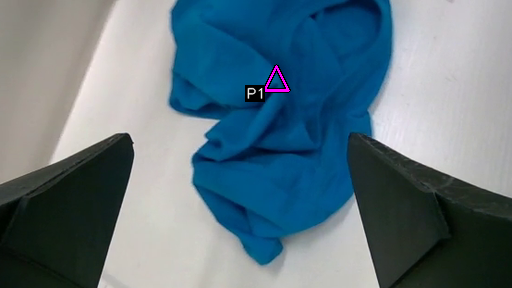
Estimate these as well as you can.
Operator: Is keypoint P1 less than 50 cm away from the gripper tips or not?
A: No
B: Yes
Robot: B
